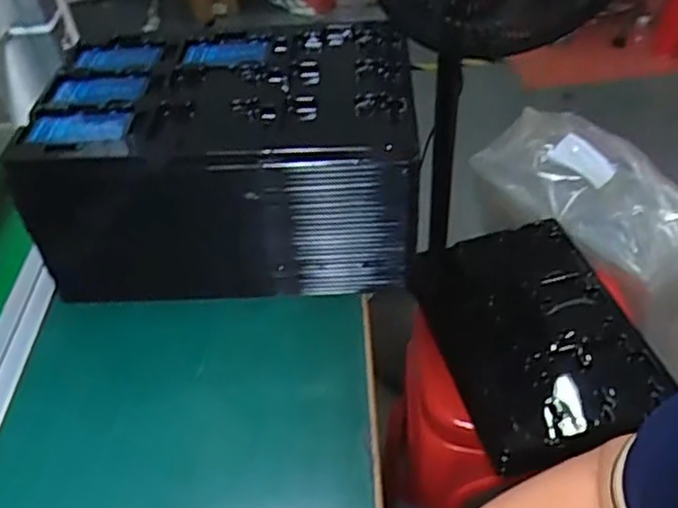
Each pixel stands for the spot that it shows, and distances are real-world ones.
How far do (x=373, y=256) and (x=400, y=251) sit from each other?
0.94 inches

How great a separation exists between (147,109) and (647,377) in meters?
0.623

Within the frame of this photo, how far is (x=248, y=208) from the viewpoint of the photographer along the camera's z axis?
0.550m

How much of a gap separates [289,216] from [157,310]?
16.6cm

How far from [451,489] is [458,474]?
2.6 centimetres

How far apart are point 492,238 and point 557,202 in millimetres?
124

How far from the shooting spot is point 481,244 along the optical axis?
93.4cm

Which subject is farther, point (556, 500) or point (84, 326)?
point (84, 326)

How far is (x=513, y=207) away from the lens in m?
1.015

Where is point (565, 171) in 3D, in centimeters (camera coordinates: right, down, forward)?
(32.9, -12.0, 94.9)

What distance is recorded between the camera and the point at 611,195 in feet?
3.026

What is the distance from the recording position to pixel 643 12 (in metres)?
2.325

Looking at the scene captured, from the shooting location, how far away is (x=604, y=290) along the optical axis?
0.853m

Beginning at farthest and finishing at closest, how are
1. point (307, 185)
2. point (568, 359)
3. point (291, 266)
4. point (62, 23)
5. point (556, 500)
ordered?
1. point (568, 359)
2. point (62, 23)
3. point (291, 266)
4. point (307, 185)
5. point (556, 500)

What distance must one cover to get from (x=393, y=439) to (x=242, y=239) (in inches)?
31.62

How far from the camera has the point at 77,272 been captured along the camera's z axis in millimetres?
632

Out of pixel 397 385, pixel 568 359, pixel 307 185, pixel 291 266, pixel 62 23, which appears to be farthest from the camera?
pixel 397 385

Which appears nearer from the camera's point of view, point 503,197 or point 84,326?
point 84,326

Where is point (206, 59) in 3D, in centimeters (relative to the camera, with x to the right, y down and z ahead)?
(-12.8, -18.7, 63.4)

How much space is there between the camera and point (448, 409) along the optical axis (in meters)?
0.809

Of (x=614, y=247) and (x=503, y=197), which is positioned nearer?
(x=614, y=247)

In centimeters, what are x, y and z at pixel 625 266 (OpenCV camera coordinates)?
(38.9, 1.7, 88.7)

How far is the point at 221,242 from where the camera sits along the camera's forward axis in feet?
1.936
